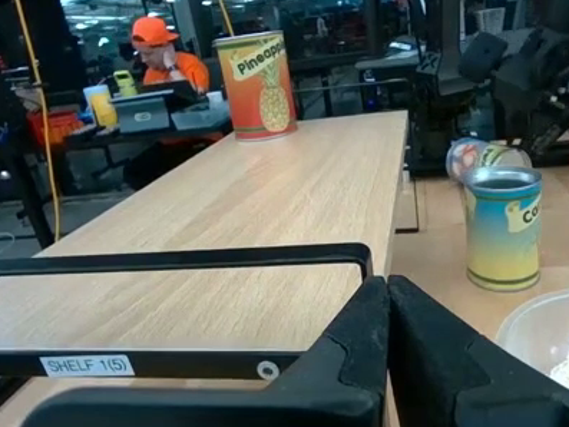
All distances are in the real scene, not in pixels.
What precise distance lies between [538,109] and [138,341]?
0.498 m

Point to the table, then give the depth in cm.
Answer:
(235,215), 27.8 cm

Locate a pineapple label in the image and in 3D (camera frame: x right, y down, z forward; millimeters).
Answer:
(258, 85), at (-24, -124, 454)

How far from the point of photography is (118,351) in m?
0.166

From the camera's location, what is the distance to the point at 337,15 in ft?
10.882

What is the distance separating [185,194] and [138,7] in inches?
140.14

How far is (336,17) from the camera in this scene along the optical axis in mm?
3325

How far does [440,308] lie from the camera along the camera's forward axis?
0.083 metres

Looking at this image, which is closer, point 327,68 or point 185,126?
point 185,126

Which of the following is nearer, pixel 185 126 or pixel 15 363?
pixel 15 363

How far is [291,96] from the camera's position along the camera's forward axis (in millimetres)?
483

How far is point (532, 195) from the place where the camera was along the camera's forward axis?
0.371m

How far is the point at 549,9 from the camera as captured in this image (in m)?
0.443

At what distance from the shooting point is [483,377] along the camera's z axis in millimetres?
58

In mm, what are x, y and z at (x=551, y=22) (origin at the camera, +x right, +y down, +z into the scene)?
(273, -197, 444)

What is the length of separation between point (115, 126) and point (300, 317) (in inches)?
85.02

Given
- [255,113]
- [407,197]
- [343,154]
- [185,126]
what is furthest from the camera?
[185,126]

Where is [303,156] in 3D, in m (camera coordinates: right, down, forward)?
(0.016, -0.047, 0.384)

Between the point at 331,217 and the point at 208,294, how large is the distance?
0.291 ft
